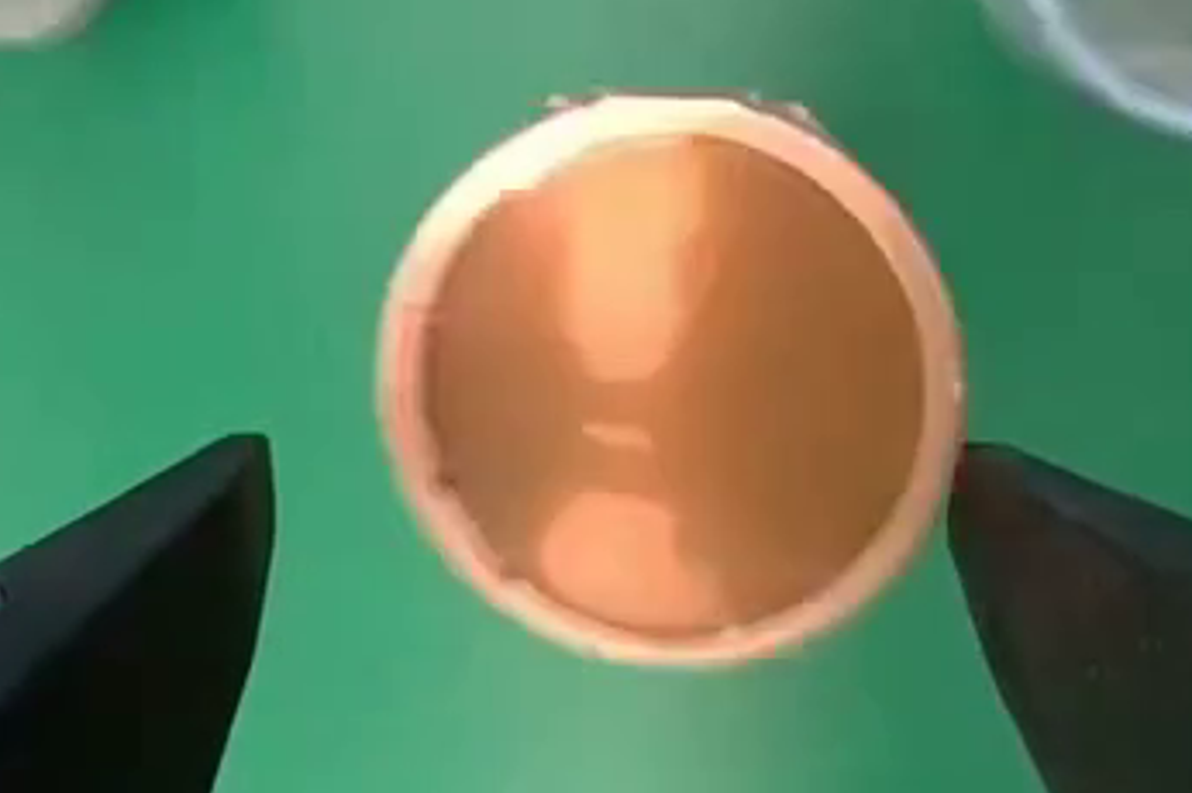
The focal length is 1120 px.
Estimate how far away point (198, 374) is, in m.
0.25
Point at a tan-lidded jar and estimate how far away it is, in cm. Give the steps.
Pixel: (673, 339)
Edges: (380, 380), (959, 380)
Apparent size = 959 - 380 = 579 px
Actual size: about 5.7 cm
Distance = focal length * actual size / apparent size = 1120 * 5.7 / 579 = 11.0 cm
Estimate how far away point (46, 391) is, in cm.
26.4
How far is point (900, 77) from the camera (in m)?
0.20
